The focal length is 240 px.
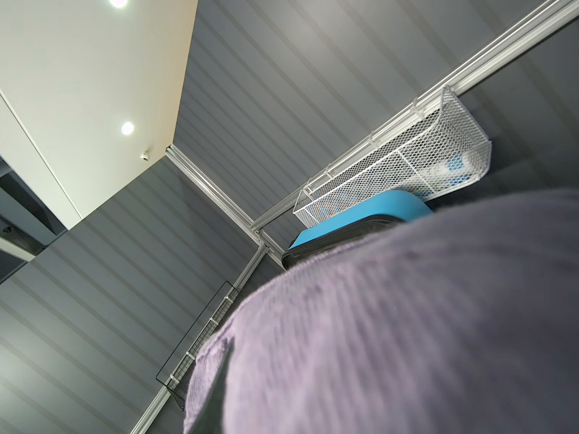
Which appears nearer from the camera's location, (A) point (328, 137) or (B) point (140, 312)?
(A) point (328, 137)

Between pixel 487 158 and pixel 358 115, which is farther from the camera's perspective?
pixel 358 115

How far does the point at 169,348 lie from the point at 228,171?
1.988ft

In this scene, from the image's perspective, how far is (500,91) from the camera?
1.343 ft

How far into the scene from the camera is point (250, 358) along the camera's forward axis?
78 mm

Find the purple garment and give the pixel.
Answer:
[419,319]

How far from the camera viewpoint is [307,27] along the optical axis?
459 millimetres

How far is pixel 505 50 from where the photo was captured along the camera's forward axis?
1.196 feet

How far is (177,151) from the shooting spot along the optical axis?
3.141 feet

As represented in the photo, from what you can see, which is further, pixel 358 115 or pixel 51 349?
pixel 51 349

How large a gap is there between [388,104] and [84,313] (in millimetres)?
968

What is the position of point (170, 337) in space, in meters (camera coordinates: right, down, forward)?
(-0.406, 0.383, 0.797)

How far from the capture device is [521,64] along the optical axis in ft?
1.245

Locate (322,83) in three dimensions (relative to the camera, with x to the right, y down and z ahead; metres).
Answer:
(0.066, -0.265, 0.519)

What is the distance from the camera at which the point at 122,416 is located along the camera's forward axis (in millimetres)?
680

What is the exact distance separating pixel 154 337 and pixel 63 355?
0.239 meters

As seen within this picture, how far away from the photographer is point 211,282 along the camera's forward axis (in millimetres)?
917

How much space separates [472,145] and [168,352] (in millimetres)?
942
